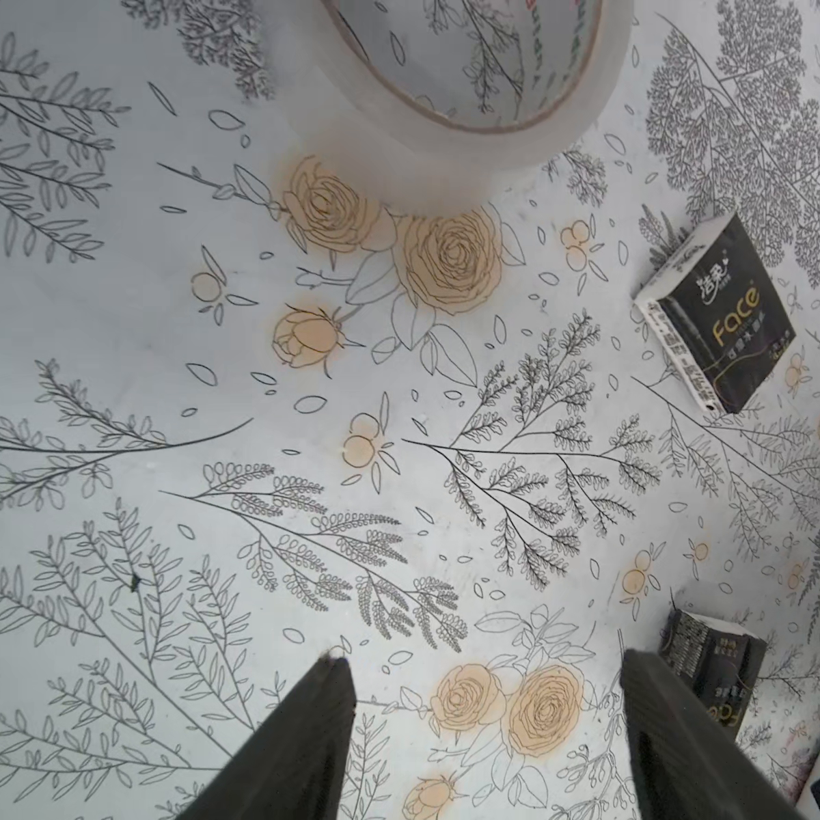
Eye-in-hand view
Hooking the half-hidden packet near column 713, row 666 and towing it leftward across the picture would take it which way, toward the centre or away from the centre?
toward the centre
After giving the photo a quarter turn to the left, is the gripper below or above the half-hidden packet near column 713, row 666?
below
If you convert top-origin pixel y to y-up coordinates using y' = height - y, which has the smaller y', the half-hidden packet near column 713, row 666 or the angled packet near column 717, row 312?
the half-hidden packet
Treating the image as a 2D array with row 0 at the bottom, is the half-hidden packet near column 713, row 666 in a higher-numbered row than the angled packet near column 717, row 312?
no
